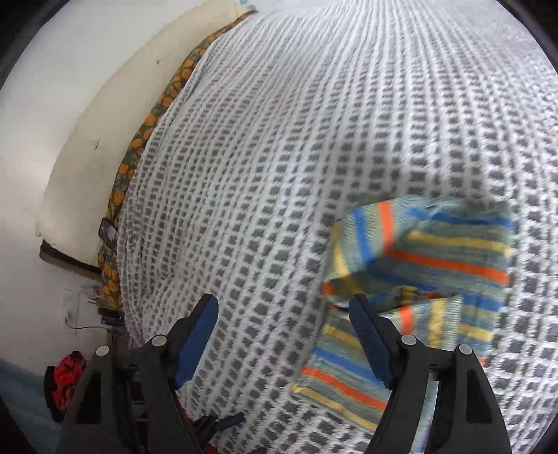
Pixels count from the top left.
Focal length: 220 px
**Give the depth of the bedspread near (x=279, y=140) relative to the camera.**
About 0.369 metres

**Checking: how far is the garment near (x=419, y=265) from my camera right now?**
About 0.186 metres

